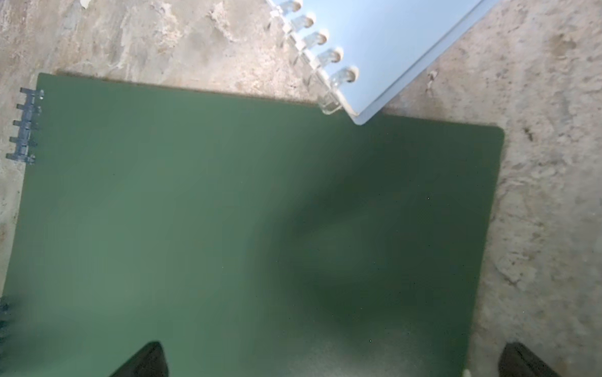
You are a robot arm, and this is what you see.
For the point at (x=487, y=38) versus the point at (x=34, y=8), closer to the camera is the point at (x=487, y=38).
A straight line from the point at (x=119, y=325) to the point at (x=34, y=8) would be 22 cm long.
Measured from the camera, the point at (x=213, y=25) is 16 cm away.
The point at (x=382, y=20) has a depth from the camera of 12 cm.
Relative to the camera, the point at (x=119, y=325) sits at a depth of 18 cm.
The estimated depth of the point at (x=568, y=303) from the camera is 9 cm.
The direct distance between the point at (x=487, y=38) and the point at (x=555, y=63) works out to 2 cm.
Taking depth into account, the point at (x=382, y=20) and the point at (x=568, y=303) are 10 cm apart.
